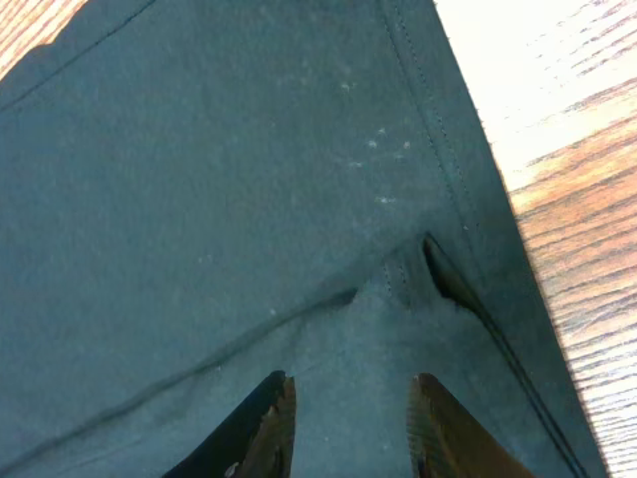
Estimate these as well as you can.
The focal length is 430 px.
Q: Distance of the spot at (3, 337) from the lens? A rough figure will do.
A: 297 millimeters
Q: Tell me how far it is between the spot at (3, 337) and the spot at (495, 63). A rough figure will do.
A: 333 millimeters
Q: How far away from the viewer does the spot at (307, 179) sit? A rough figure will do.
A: 185 millimeters
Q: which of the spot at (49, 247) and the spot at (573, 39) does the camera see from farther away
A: the spot at (49, 247)
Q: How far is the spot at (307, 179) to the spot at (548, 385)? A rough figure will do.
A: 128 millimeters
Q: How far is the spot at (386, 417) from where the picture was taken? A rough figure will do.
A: 195 millimeters
